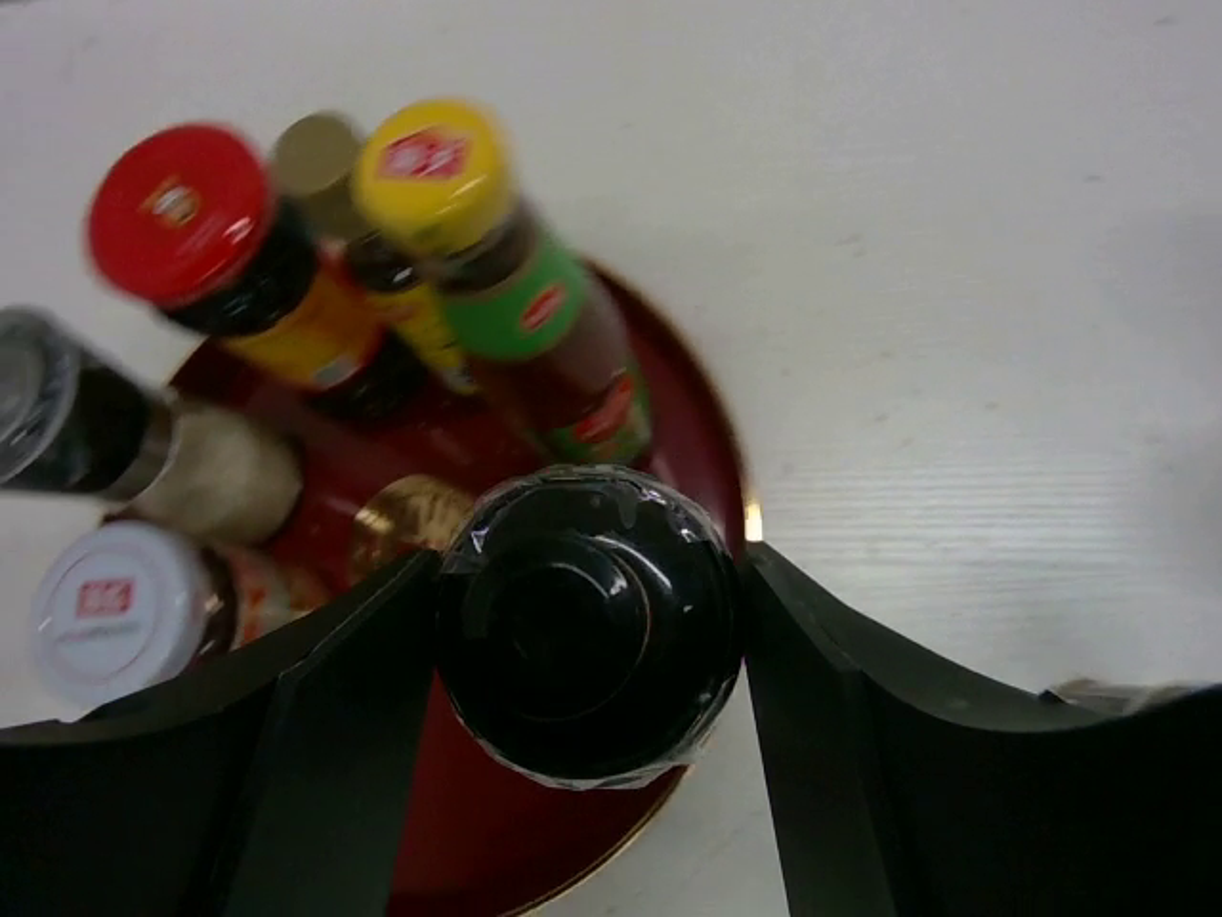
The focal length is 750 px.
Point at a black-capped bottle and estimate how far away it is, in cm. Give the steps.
Location: (585, 612)
Edges: (589, 467), (589, 788)
Apparent span = 788 − 467 = 321 px
Actual span ≈ 5.8 cm
Depth = focal length × actual span / apparent span = 750 × 5.8 / 321 = 13.6 cm
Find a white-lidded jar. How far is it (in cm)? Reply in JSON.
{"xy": [107, 595], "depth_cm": 25.1}
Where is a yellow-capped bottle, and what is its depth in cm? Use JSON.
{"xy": [434, 172], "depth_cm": 15.6}
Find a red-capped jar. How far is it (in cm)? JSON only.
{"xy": [189, 214], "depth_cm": 23.8}
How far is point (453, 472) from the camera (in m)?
0.344
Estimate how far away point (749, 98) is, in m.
0.373
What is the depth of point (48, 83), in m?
0.471
